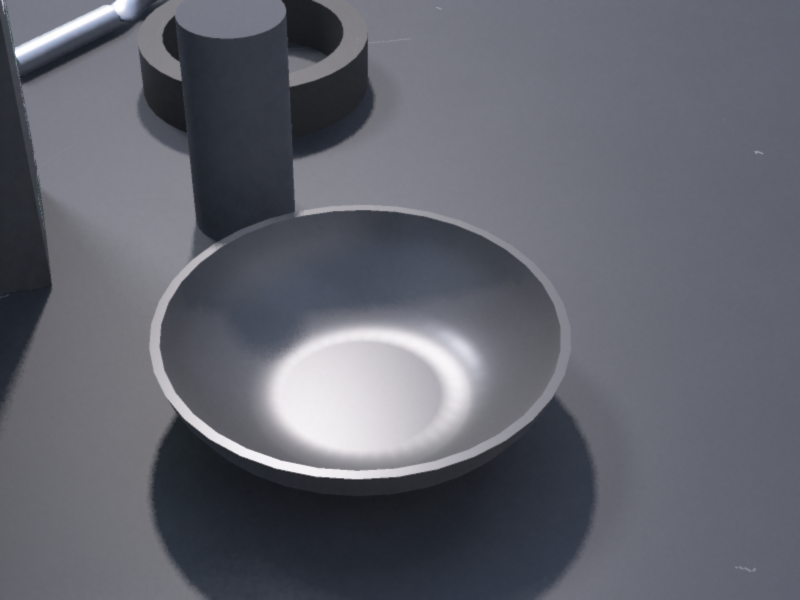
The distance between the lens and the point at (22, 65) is fifty-eight centimetres.
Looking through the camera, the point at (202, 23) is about forty-five centimetres away.
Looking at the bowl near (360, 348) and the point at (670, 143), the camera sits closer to the bowl near (360, 348).
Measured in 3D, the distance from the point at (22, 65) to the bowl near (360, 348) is twenty-three centimetres.
